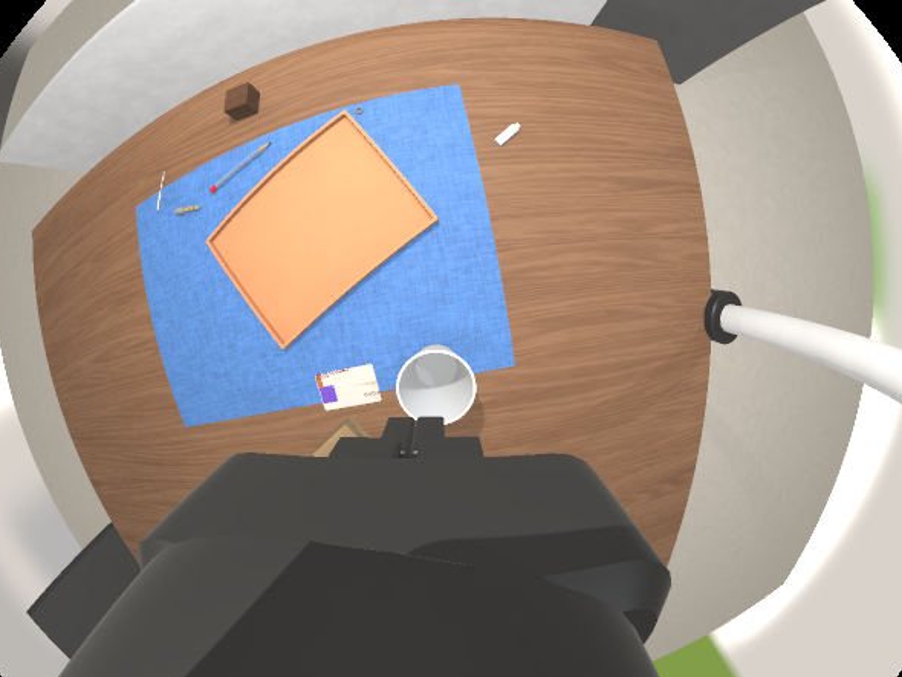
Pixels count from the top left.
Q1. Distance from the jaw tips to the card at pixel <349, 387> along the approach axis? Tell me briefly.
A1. Around 32.8 cm to go.

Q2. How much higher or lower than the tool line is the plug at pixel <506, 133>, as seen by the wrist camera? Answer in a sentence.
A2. Shift 26.3 cm up to line up.

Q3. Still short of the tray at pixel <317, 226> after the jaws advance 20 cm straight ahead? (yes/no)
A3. Yes

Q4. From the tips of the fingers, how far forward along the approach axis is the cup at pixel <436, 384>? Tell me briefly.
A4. 32.6 cm forward.

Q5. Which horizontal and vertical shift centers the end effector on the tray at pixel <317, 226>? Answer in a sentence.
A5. I'd say 15.4 cm to the left and 13.8 cm up.

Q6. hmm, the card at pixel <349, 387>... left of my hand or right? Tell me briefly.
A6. Going by the photo, left.

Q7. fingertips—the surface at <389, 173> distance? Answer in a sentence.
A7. I'd put it at 38.2 cm.

